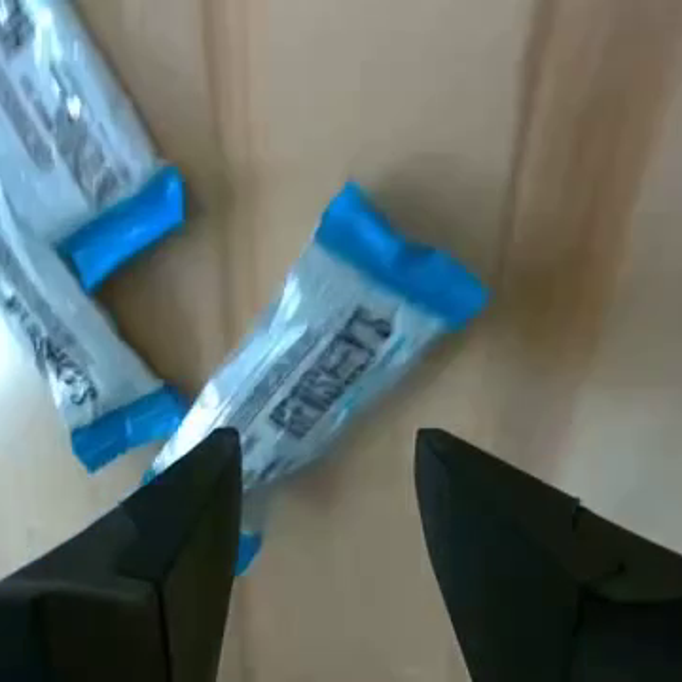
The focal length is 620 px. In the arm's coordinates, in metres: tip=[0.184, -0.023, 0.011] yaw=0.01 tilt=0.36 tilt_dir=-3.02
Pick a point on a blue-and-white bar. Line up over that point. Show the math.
Blue-and-white bar: pixel (338, 370)
Going straight down, the gripper lands at: (349, 419)
Gap right in the picture ≈ -0.003 m
Gap up in the picture ≈ 0.011 m
Picture right, in the arm's axes = (cos(yaw), sin(yaw)) = (cos(0.01), sin(0.01)) = (1.000, 0.010)
Picture up, in the arm's axes = (-sin(yaw), cos(yaw)) = (-0.010, 1.000)
Move = gap right * picture right + gap up * picture up = -0.003 * (1.000, 0.010) + 0.011 * (-0.010, 1.000) = (-0.003, 0.011) m
New position = tip + move = (0.184, -0.023) + (-0.003, 0.011) = (0.181, -0.012) m
Distance to move = sqrt((-0.003)^2 + 0.011^2) = 0.011 m
Lined up to begin with (within 0.02 m)? 0.011 < 0.02, so yes
